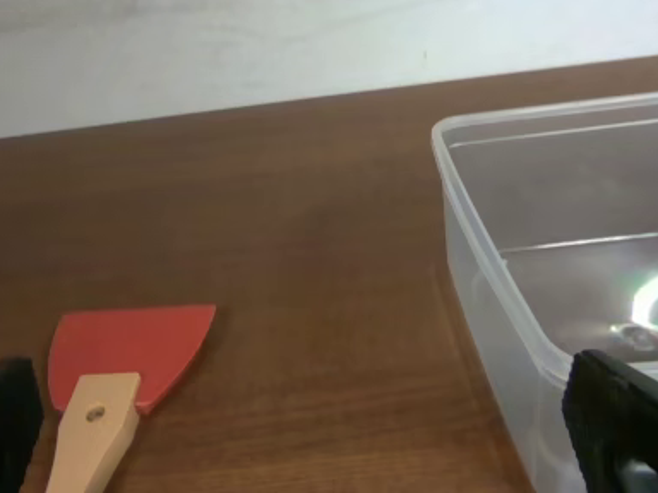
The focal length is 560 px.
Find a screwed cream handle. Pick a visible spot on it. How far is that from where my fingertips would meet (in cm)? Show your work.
Where the fingertips would meet: pixel (301, 383), depth ≈ 9.5 cm
Screwed cream handle: pixel (96, 427), depth ≈ 26.9 cm
Ahead = object depth - fingertip depth = 26.9 - 9.5 = 17.4 cm
Right of the fingertips ≈ -10.2 cm
Down from the fingertips ≈ 8.3 cm
Straight-line distance = sqrt(ahead^2 + right^2 + down^2) = sqrt(17.4^2 + (-10.2)^2 + 8.3^2) = 21.8 cm
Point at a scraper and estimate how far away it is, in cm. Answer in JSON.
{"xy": [124, 350], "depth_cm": 31.2}
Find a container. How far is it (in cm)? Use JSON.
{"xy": [650, 209], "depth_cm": 35.1}
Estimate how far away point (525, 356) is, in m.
0.197
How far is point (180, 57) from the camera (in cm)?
58.9
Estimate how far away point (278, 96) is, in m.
0.616
